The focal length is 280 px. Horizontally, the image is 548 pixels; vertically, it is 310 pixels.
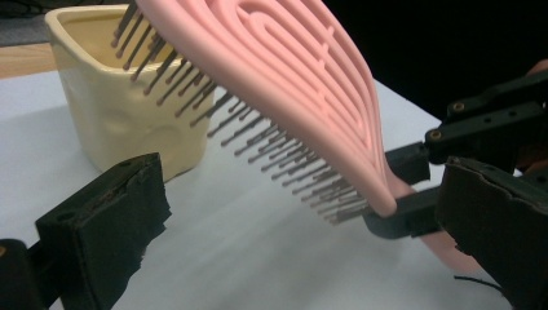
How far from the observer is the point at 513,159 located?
0.14 meters

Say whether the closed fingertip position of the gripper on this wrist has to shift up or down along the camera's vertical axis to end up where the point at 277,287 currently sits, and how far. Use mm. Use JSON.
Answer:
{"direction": "down", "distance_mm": 87}

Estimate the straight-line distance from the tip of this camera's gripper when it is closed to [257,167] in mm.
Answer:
166

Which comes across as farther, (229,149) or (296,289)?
(229,149)

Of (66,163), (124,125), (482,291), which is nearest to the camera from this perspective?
(124,125)

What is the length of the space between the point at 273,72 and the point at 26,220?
21.2cm

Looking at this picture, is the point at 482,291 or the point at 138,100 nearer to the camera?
the point at 138,100

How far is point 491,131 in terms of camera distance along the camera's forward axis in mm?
135

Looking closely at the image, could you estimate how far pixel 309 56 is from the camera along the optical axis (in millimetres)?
97

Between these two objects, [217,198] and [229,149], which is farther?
[229,149]

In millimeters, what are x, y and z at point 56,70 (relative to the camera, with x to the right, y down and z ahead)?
(-254, -99, 325)

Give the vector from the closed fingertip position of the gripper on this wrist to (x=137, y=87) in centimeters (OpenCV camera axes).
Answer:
(-8.5, -4.5, 4.0)

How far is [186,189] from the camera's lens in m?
0.24

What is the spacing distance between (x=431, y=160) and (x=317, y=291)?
12.4 cm

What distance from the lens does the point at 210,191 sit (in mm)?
242

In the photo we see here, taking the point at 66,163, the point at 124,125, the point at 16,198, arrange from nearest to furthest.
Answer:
the point at 124,125
the point at 16,198
the point at 66,163

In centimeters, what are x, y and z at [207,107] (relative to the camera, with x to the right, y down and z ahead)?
(-5.0, -3.6, 21.0)

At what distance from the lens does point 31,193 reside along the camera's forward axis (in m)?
0.20

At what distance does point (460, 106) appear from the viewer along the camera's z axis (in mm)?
150

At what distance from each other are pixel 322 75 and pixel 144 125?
124 millimetres

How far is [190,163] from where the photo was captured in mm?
241

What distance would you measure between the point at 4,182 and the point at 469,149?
302 mm

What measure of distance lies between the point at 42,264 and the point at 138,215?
2.3 centimetres

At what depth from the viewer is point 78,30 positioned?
7.23 inches

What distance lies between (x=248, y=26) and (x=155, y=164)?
4.9 cm

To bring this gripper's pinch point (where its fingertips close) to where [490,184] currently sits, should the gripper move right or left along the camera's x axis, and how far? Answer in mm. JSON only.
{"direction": "right", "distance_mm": 46}

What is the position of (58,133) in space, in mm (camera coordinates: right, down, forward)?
(-187, -19, 242)
